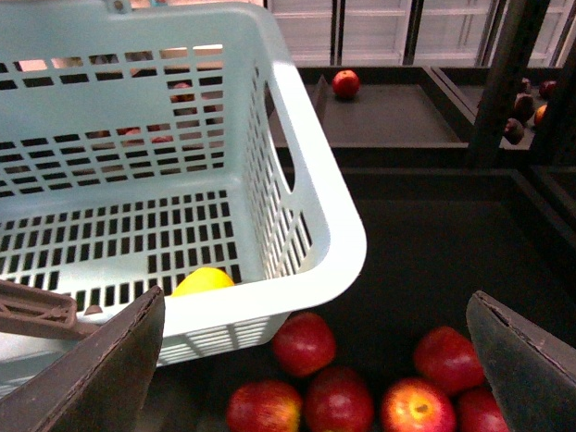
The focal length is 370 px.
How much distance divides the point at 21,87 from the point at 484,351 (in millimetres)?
396

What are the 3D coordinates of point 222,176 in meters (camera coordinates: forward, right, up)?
(0.444, -0.079, 0.048)

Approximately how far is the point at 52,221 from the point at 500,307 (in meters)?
0.459

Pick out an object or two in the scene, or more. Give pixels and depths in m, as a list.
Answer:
- lemon [204, 278]: 0.320 m

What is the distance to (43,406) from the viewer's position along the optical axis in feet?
0.195

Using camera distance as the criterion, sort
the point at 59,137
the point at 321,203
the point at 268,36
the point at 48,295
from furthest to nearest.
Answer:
1. the point at 59,137
2. the point at 268,36
3. the point at 321,203
4. the point at 48,295

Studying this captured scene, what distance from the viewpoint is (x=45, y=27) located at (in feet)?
0.975

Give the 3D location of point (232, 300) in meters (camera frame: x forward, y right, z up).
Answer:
(0.158, -0.024, -0.036)

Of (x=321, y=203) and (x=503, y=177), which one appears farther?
(x=503, y=177)

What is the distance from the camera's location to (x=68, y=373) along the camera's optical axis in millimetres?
66

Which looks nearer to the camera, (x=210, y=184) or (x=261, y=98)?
(x=261, y=98)

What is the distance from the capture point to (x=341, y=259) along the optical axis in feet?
0.566

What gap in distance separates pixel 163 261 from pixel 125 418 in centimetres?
31.9

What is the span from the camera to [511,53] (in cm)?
62.8

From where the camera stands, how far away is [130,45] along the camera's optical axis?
0.320 meters

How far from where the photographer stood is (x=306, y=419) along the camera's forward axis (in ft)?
1.225

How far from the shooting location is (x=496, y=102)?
0.690 m

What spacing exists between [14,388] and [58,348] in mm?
135
